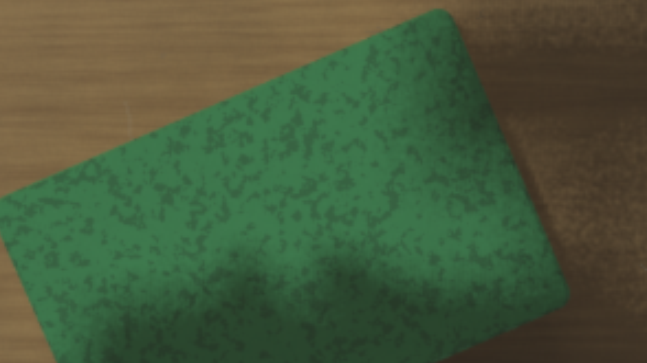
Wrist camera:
(1) What's the distance from my viewpoint to the sponge at (x=284, y=243)? Reply in plain English.
Solution: The depth at the sponge at (x=284, y=243) is 19.7 centimeters.
(2) What's the distance from my viewpoint to the spot at pixel (x=623, y=335)? Reply in plain English.
Solution: The depth at the spot at pixel (x=623, y=335) is 23.7 centimeters.
(3) What's the distance from my viewpoint to the spot at pixel (x=641, y=104)? Reply in plain English.
Solution: The depth at the spot at pixel (x=641, y=104) is 23.4 centimeters.
(4) What's the distance from my viewpoint to the spot at pixel (x=412, y=91)? Reply in plain English.
Solution: The depth at the spot at pixel (x=412, y=91) is 19.7 centimeters.
(5) What's the distance from my viewpoint to the spot at pixel (x=331, y=86)? Reply in plain English.
Solution: The depth at the spot at pixel (x=331, y=86) is 19.6 centimeters.
